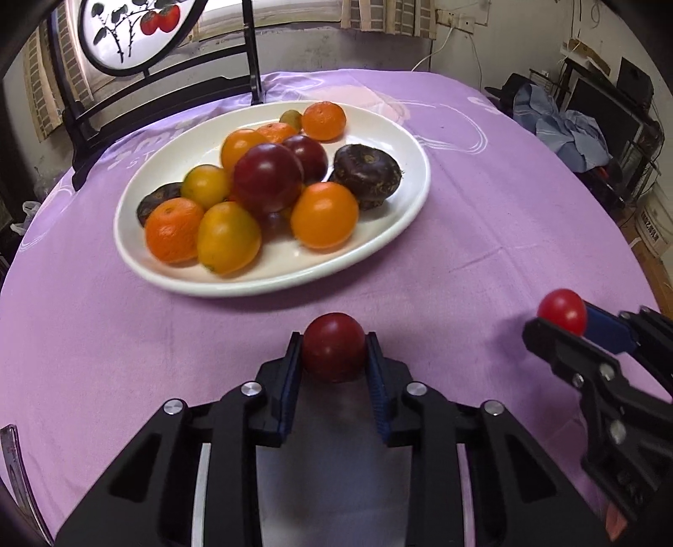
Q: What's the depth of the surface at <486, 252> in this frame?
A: 16.5 cm
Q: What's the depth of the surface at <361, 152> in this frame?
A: 14.4 cm
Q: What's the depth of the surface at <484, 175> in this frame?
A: 21.3 cm
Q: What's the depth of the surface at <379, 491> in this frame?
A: 9.0 cm
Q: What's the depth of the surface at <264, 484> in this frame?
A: 9.1 cm
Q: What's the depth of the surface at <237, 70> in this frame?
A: 68.7 cm
